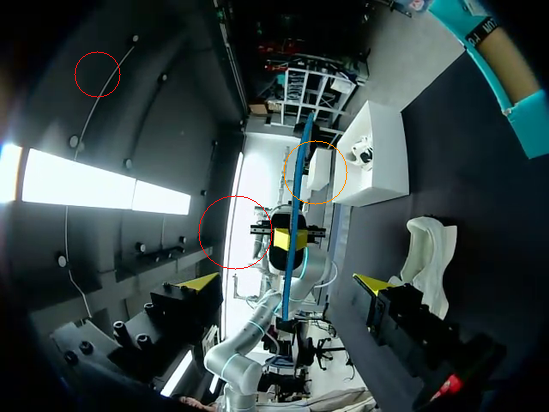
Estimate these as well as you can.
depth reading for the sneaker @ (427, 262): 26 cm.
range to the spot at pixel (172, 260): 275 cm.
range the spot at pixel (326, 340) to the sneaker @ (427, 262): 320 cm.
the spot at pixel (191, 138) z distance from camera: 342 cm.
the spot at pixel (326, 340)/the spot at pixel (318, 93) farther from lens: The spot at pixel (318, 93).
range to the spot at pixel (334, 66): 232 cm.
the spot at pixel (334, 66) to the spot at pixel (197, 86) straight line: 285 cm.
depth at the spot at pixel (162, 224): 286 cm.
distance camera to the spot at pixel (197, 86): 287 cm.
